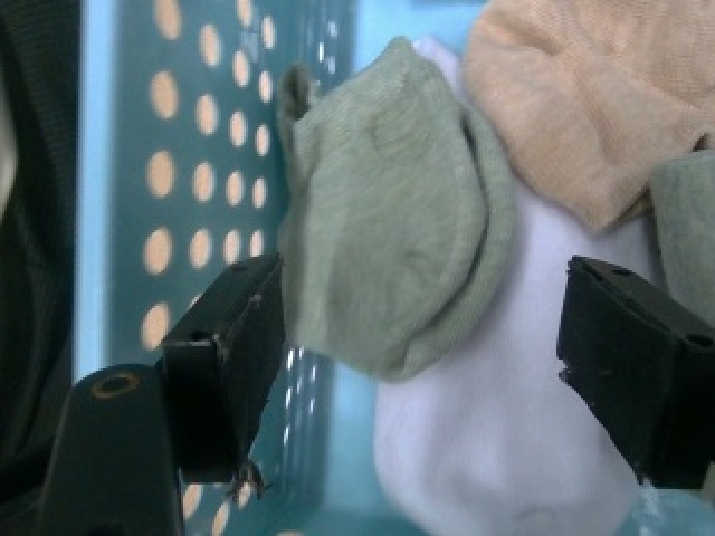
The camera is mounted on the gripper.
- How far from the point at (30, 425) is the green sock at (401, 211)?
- Roughly 20.6cm.
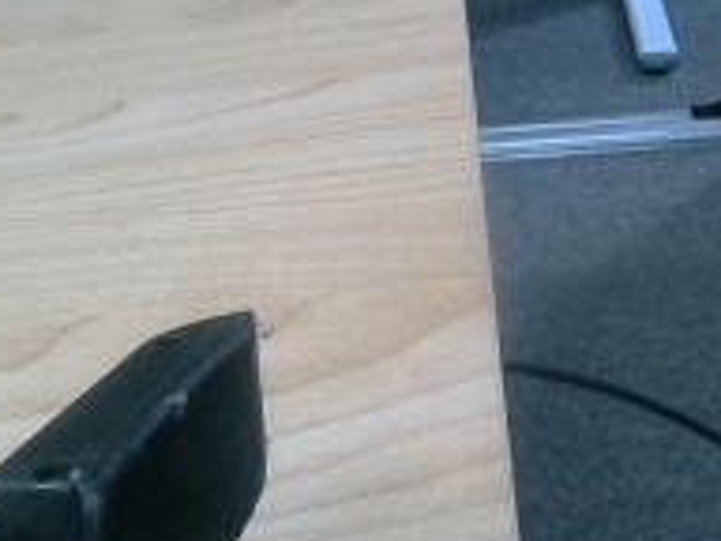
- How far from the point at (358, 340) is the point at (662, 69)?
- Roughly 152.6cm.
